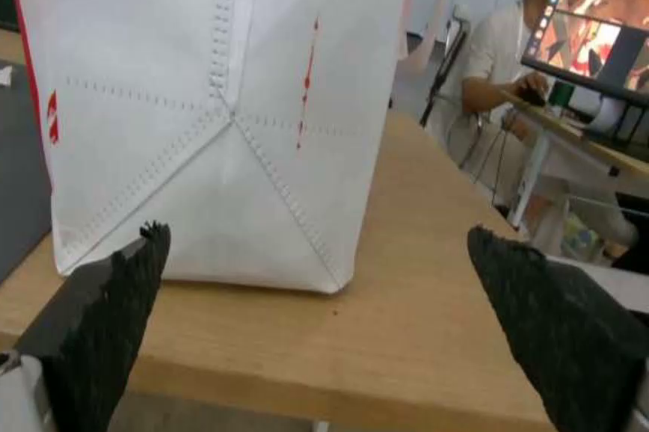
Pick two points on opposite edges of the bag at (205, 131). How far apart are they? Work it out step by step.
Physical size ≈ 21.1 cm
Opposite edges: (41, 131), (383, 131)
Size in pixels = 383 − 41 = 342 px
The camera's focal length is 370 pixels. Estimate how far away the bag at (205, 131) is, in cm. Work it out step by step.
Distance from the camera = focal length × physical size ÷ size in pixels = 370 × 21.1 ÷ 342 = 22.8 cm
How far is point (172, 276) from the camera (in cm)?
24.6
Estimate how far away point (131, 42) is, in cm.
19.9
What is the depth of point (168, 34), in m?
0.198
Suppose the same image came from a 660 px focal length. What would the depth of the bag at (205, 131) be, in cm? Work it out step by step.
Distance from the camera = focal length × physical size ÷ size in pixels = 660 × 21.1 ÷ 342 = 40.7 cm
